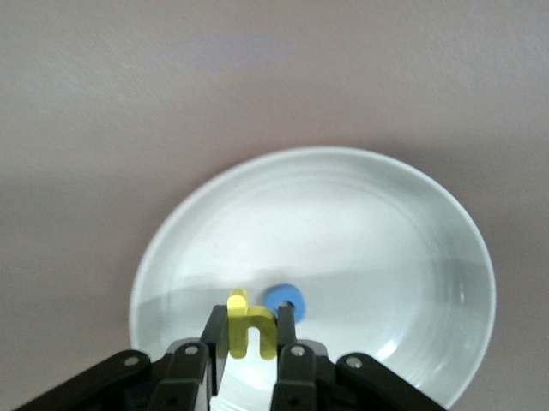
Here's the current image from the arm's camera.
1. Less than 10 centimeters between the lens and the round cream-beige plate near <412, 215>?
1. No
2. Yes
1
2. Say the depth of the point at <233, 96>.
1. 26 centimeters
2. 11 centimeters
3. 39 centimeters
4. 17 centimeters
4
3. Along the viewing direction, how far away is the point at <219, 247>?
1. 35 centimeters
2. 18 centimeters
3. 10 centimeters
2
